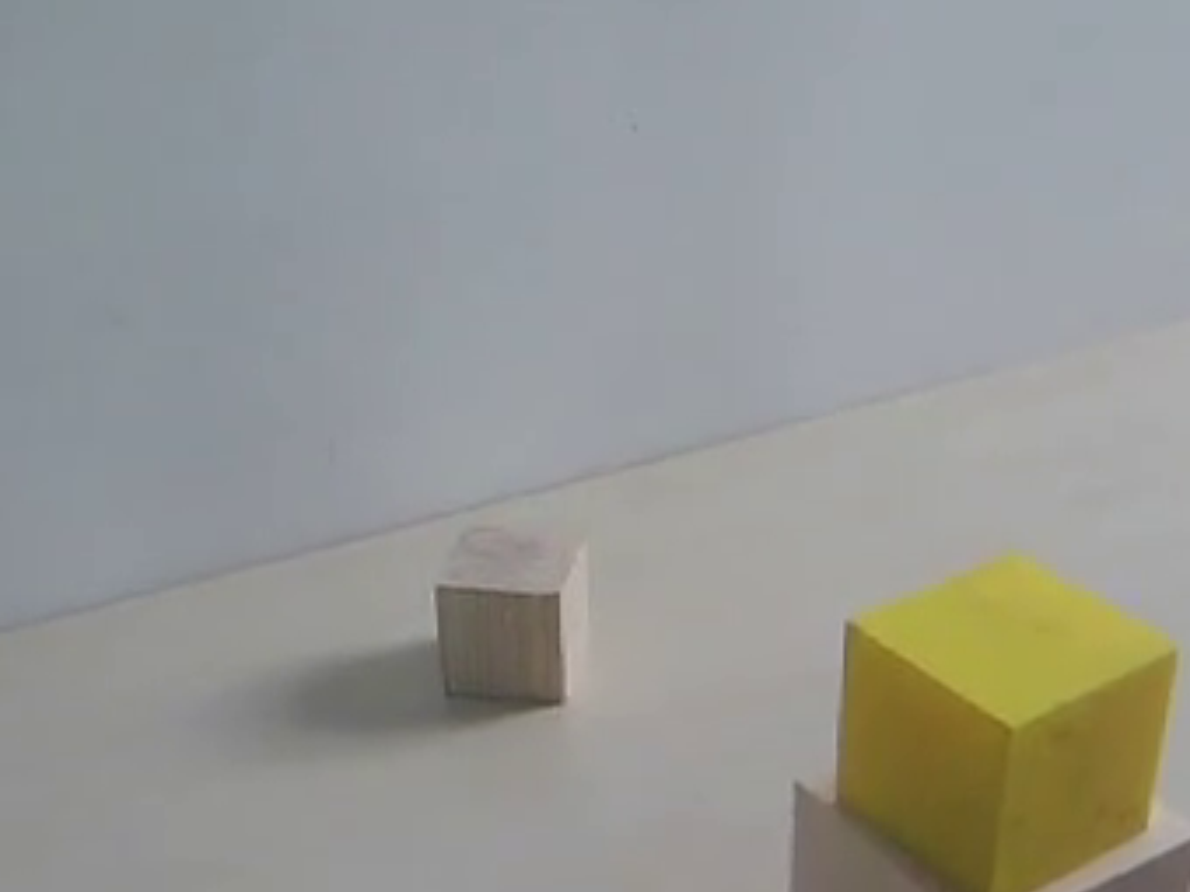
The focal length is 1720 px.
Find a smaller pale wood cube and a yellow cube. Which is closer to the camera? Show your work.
Smaller pale wood cube: at (512, 582), depth ≈ 64.8 cm
Yellow cube: at (1002, 722), depth ≈ 41.0 cm
Depths: 41.0 < 64.8
Closer: yellow cube
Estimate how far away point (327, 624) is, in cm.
72.0
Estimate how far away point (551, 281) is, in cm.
77.2
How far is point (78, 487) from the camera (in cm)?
70.6
